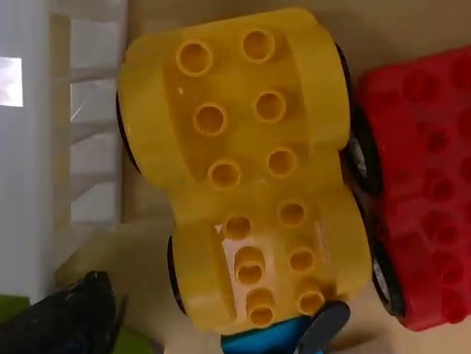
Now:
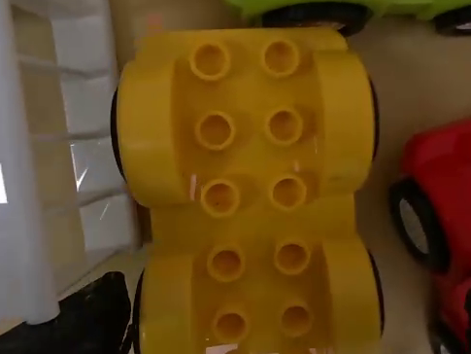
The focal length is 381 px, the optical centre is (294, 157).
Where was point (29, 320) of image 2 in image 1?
on the gripper
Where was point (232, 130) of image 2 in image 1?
moved
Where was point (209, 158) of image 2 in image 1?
moved
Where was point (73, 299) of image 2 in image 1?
on the gripper
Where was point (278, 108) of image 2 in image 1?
moved
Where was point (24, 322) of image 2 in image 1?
on the gripper
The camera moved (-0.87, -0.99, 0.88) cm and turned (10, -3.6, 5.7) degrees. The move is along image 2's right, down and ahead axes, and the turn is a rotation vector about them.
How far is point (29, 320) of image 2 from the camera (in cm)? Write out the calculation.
Match in image 1: it moves with the camera, so can't triangulate
Depth by eye: about 6.4 cm
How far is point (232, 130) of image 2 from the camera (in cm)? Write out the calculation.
Match in image 1: it moved, so can't triangulate
Depth by eye: about 7.6 cm
